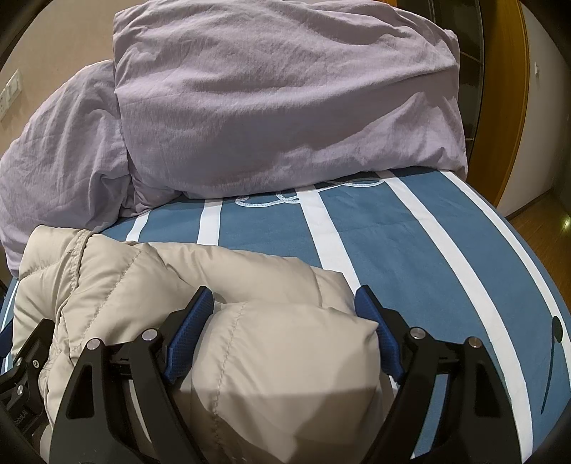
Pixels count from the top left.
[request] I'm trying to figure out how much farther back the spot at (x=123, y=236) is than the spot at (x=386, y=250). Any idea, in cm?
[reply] 7.6 cm farther.
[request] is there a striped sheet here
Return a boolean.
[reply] true
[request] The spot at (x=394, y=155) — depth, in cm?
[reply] Its depth is about 27.3 cm.
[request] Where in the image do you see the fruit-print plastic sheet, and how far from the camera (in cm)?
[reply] I don't see the fruit-print plastic sheet anywhere in the frame.
